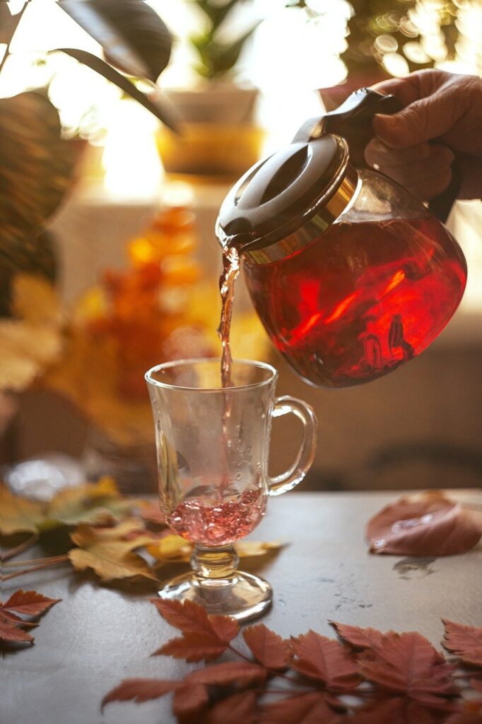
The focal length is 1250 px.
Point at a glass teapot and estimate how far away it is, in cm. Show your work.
Position in the image: (342, 251)
Endpoints: (299, 131), (386, 372)
Span in pixels = √((386 - 299)² + (372 - 131)²) = 256 px
Real span ≈ 14.8 cm
Distance from the camera = focal length · real span / span in pixels = 1250 · 14.8 / 256 = 72.3 cm
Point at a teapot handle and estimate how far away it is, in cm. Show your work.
Position in the image: (362, 132)
Endpoints: (331, 111), (456, 194)
Span in pixels = √((456 - 331)² + (194 - 111)²) = 150 px
Real span ≈ 9.0 cm
Distance from the camera = focal length · real span / span in pixels = 1250 · 9.0 / 150 = 75.0 cm
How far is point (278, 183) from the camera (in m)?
0.693
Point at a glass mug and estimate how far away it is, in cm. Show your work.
Position in the image: (219, 471)
Endpoints: (219, 360), (221, 612)
Span in pixels = √((221 - 219)² + (612 - 360)²) = 252 px
Real span ≈ 15.0 cm
Distance from the camera = focal length · real span / span in pixels = 1250 · 15.0 / 252 = 74.4 cm
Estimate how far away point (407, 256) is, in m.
0.720
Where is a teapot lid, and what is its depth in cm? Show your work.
Position in the image: (288, 192)
Endpoints: (220, 239), (348, 152)
Span in pixels = √((348 - 220)² + (239 - 152)²) = 155 px
Real span ≈ 8.5 cm
Distance from the camera = focal length · real span / span in pixels = 1250 · 8.5 / 155 = 68.5 cm
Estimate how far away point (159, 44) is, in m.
0.734
